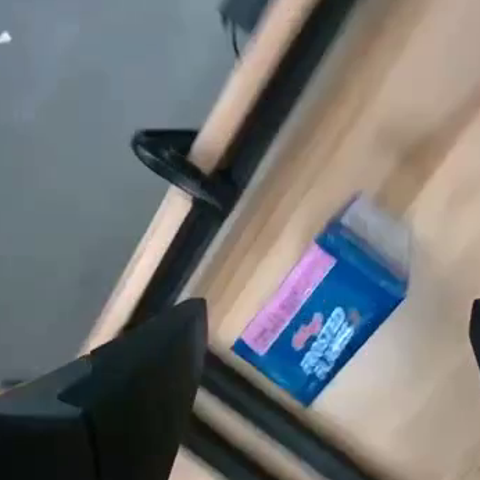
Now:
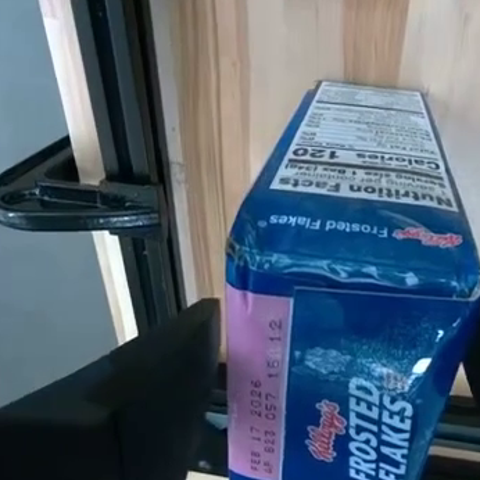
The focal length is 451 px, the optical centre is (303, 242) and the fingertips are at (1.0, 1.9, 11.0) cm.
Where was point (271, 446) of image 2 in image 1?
[275, 328]
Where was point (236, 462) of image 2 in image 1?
[251, 331]
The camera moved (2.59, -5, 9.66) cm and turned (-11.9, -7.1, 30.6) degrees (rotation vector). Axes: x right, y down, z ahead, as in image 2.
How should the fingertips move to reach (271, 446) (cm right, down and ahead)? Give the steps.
In image 1: (275, 328)
Lens distortion: small
With the camera's turn undone = (275, 328) rotated by (11.9, 7.1, -30.6) degrees = (351, 225)
Shift in y = 225 - 446 = -221 px
Pixels from centre = 225 - 242 = -17 px
Depth = (focal length * move down - pixels from centre * move ahead) / shift = (451 * (-5) - (-17) * 9.66) / (-221) = (-2255 - (-164.22)) / (-221) = -2090.78 / (-221) = 9.5 cm
Right of the camera = (x - centre x) * depth / focal length = (271 - 303) * 9.5 / 451 = -0.7 cm
Down from the camera = (y - centre y) * depth / focal length = (446 - 242) * 9.5 / 451 = 4.3 cm
Offset = (right, down, depth) - fingertips = (-0.7, 4.3, 9.5) - (1.0, 1.9, 11.0) = (-1.7, 2.4, -1.5) cm
If I closed now, would that point be between the fingertips? maybe
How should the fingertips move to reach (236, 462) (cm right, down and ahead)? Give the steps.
In image 1: (251, 331)
Lens distortion: small
With the camera's turn undone = (251, 331) rotated by (11.9, 7.1, -30.6) degrees = (332, 240)
Shift in y = 240 - 462 = -222 px
Pixels from centre = 240 - 242 = -2 px
Depth = (focal length * move down - pixels from centre * move ahead) / shift = (451 * (-5) - (-2) * 9.66) / (-222) = (-2255 - (-19.32)) / (-222) = -2235.68 / (-222) = 10.1 cm
Right of the camera = (x - centre x) * depth / focal length = (236 - 303) * 10.1 / 451 = -1.5 cm
Down from the camera = (y - centre y) * depth / focal length = (462 - 242) * 10.1 / 451 = 4.9 cm
Offset = (right, down, depth) - fingertips = (-1.5, 4.9, 10.1) - (1.0, 1.9, 11.0) = (-2.5, 3.0, -0.9) cm
If I closed now, would that point be between the fingertips? no
